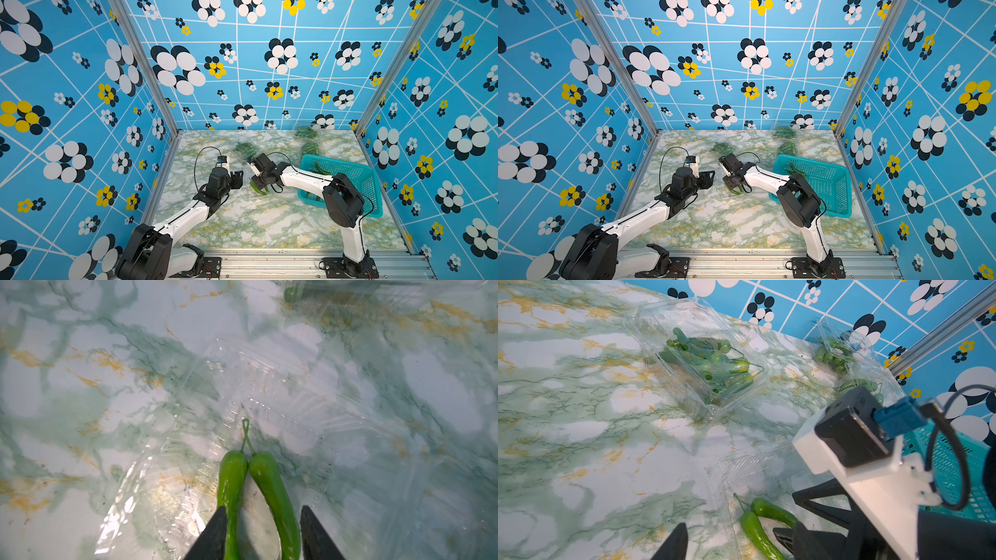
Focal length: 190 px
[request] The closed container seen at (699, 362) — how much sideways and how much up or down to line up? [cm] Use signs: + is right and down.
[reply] [-4.8, -4.3]
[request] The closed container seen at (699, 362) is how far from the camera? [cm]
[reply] 25.1
